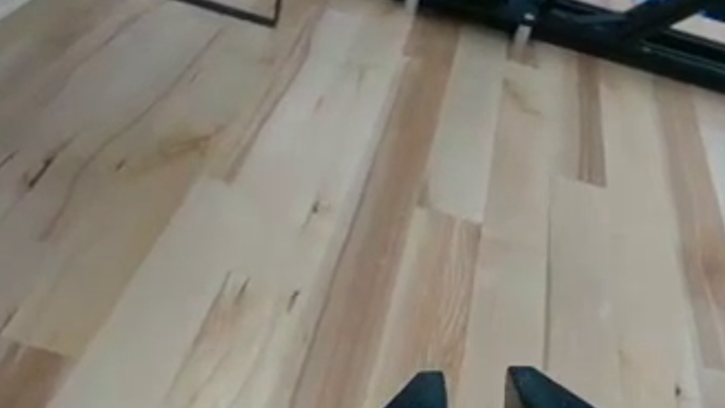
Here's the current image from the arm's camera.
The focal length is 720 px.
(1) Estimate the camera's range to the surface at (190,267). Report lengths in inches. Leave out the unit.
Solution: 15.0
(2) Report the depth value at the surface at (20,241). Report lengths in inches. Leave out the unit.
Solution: 14.7
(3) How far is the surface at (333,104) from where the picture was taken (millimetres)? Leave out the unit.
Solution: 531
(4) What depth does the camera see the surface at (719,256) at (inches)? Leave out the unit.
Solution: 18.7
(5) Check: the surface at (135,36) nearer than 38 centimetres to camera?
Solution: No.
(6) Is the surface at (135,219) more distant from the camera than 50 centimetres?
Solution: No.
